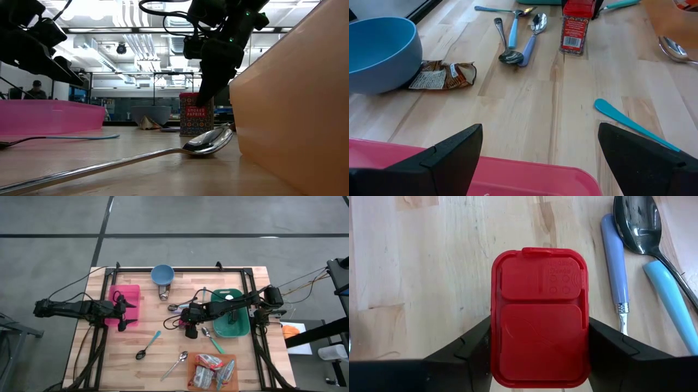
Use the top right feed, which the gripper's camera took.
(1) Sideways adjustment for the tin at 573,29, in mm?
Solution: right: 72
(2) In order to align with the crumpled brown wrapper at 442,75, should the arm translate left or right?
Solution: left
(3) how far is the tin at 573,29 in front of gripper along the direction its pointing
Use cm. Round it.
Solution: 22
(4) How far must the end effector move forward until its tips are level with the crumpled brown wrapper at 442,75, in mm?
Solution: 196
